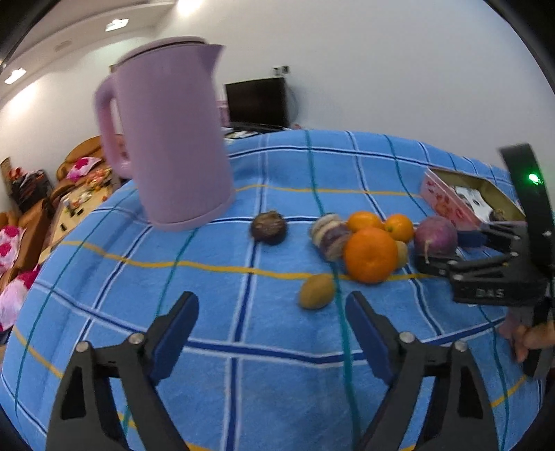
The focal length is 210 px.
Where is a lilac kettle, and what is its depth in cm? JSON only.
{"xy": [166, 138], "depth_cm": 18.5}
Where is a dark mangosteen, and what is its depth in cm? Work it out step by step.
Location: (269, 228)
Edge pixels: (251, 222), (287, 231)
Size in the image = sqrt((287 - 251)^2 + (231 - 222)^2) = 37 px
True size: about 3.7 cm
Distance = focal length * true size / size in the image = 210 * 3.7 / 37 = 21.0 cm
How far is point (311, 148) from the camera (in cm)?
32.5
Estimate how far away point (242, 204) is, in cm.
28.2
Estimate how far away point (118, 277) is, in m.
0.185
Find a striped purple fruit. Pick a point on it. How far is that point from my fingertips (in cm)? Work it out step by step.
Where the fingertips would meet: at (271, 292), depth: about 13.1 cm
Striped purple fruit: at (329, 236), depth: about 18.4 cm
Forward = object depth - fingertip depth = 18.4 - 13.1 = 5.3 cm
Right of the fingertips: about 5.1 cm
Down from the fingertips: about -3.6 cm
Total distance = sqrt(forward^2 + right^2 + down^2) = sqrt(5.3^2 + 5.1^2 + (-3.6)^2) = 8.2 cm
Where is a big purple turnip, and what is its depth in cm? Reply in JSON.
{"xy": [436, 234], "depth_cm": 15.8}
